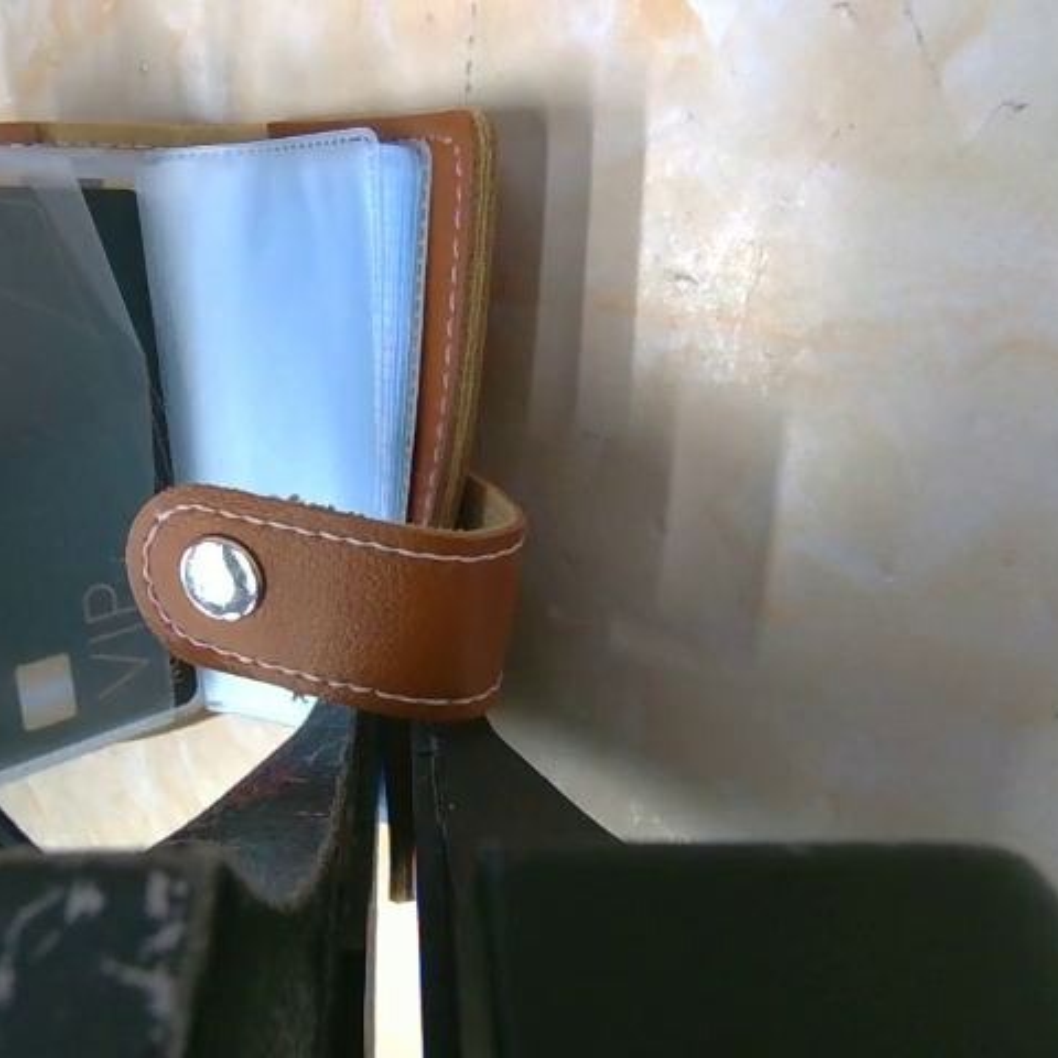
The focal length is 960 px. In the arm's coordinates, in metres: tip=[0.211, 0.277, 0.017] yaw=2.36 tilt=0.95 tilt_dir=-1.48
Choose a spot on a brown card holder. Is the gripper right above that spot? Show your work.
Brown card holder: at (373, 629)
Where the gripper would land: (434, 656)
Error right in the picture ≈ 0.028 m (measured parallel to the ground, though from here the point appears left of the landing spot)
Error up in the picture ≈ 0.025 m
Picture right, in the arm's axes = (cos(yaw), sin(yaw)) = (cos(2.36), sin(2.36)) = (-0.710, 0.704)
Picture up, in the arm's axes = (-sin(yaw), cos(yaw)) = (-0.704, -0.710)
Move = error right × picture right + error up × picture up = 0.028 × (-0.710, 0.704) + 0.025 × (-0.704, -0.710) = (-0.037, 0.002) m
New position = tip + move = (0.211, 0.277) + (-0.037, 0.002) = (0.174, 0.279) m
Distance to move = √((-0.037)² + 0.002²) = 0.037 m
Lined up (within 0.02 m)? 0.037 ≥ 0.02, so no
